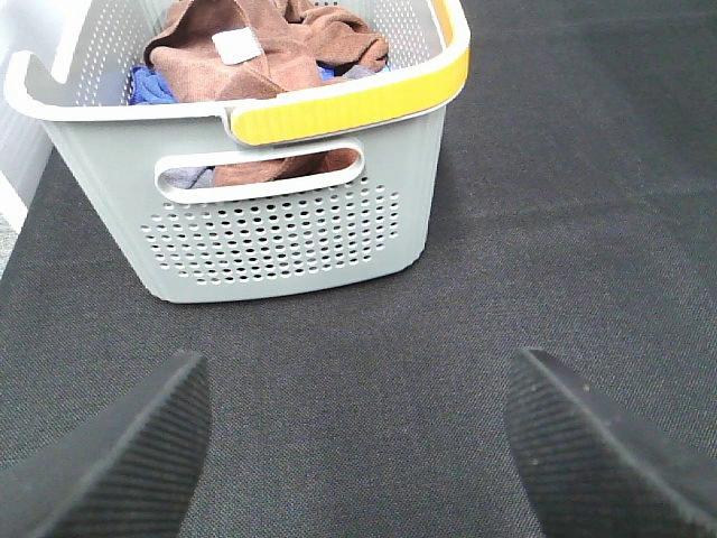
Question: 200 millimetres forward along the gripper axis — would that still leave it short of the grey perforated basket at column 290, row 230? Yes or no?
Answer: Yes.

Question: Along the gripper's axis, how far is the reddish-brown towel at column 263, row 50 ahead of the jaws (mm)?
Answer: 432 millimetres.

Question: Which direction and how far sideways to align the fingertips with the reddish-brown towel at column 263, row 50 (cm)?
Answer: Left 7.8 centimetres.

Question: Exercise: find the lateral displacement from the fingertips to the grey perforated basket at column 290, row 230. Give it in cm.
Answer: Left 4.0 centimetres.

